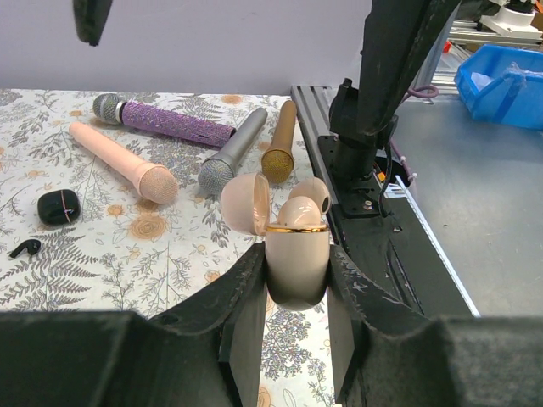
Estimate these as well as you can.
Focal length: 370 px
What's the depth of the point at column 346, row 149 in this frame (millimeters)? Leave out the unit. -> 525
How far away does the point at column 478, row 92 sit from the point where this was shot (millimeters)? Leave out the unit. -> 710
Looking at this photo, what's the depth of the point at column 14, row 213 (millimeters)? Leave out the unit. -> 481
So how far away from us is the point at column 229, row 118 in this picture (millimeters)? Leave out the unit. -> 687
